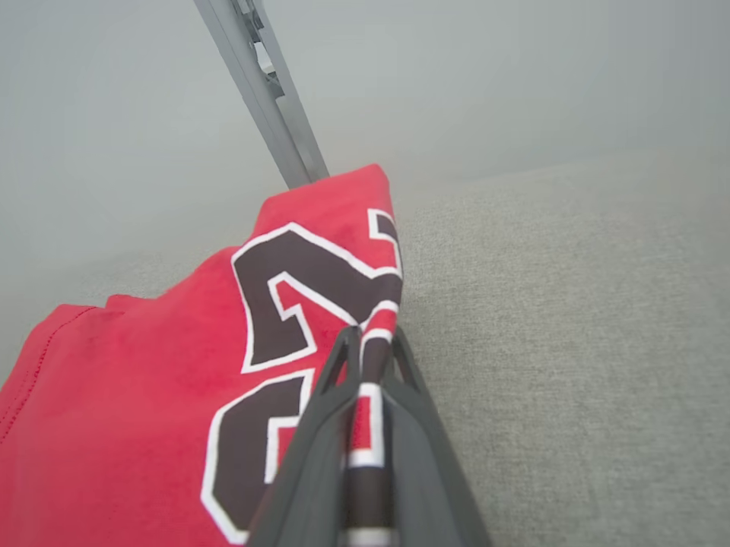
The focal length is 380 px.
The spot at (680, 501) lies at roughly ninety-two millimetres from the camera.
The distance from the spot at (449, 368) to the spot at (680, 501) is seventy-seven millimetres.
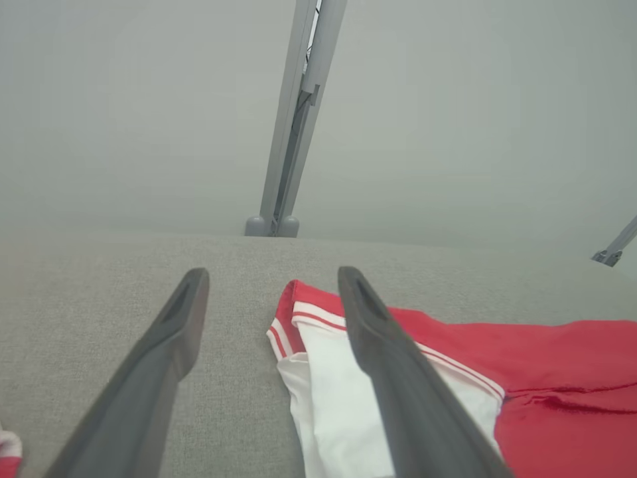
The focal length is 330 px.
The spot at (79, 75) lies at roughly four hundred forty-two millimetres from the camera.
The distance from the spot at (8, 113) to the spot at (436, 264) is six hundred fifty-nine millimetres.
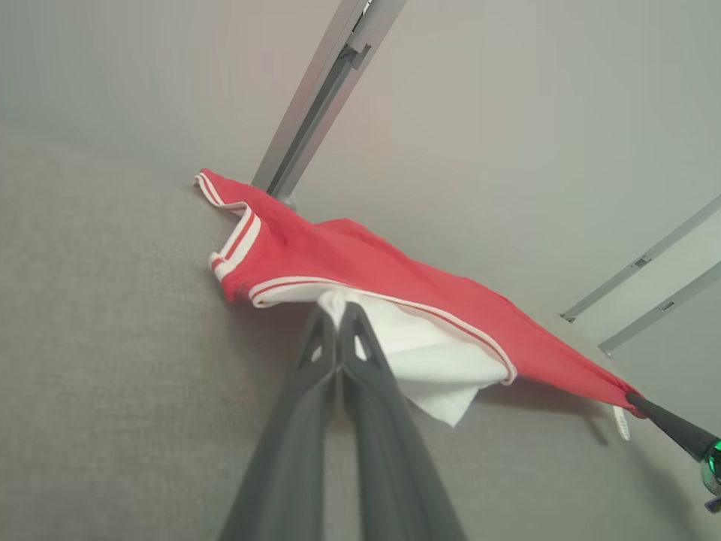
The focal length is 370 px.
The spot at (141, 441) lies at roughly one hundred thirty millimetres from the camera.
The distance from the spot at (657, 117) to the spot at (270, 44) is seven hundred twenty-three millimetres.
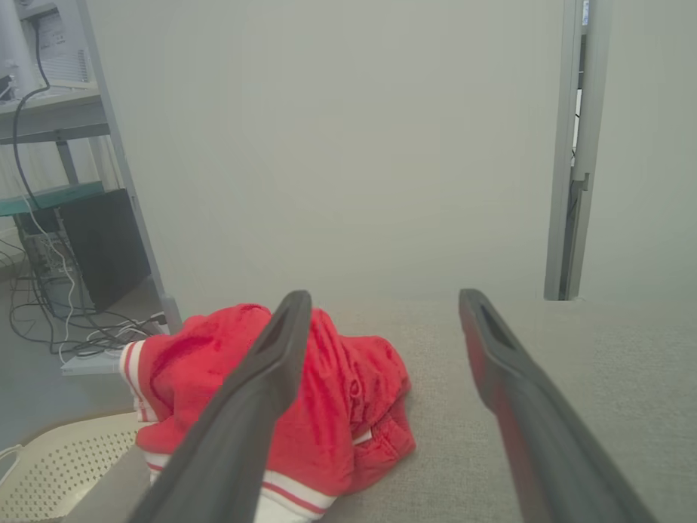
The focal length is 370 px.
The spot at (111, 353) lies at roughly one thousand one hundred sixty-seven millimetres from the camera.
The distance from the spot at (182, 119) to the spot at (111, 353) is seven hundred fifty-six millimetres.
